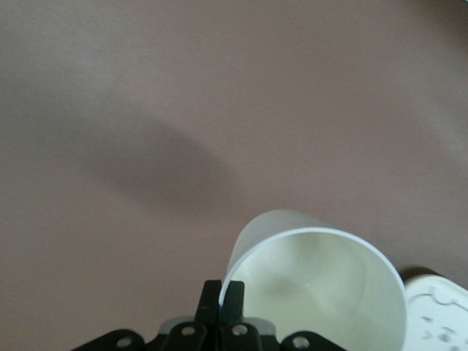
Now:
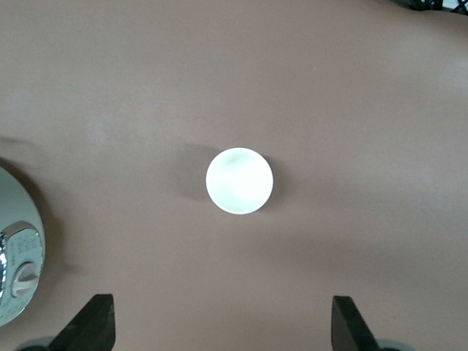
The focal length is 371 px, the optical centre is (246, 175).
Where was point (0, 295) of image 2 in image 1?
out of view
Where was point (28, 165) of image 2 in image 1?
out of view
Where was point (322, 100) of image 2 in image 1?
[191, 29]
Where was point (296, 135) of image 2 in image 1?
[135, 65]
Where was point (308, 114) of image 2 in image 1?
[163, 41]
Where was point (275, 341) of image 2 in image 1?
[1, 347]
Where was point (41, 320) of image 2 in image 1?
out of view
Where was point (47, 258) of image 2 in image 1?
out of view
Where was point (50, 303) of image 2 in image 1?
out of view
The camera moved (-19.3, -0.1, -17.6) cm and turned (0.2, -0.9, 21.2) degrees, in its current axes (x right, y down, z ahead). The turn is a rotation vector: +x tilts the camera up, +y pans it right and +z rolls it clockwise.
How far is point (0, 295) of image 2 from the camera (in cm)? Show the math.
Same point in image 1: out of view, so can't triangulate
Depth by eye ≈ 39.3 cm
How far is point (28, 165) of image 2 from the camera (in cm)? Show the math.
Same point in image 1: out of view, so can't triangulate
Depth by eye ≈ 49.7 cm
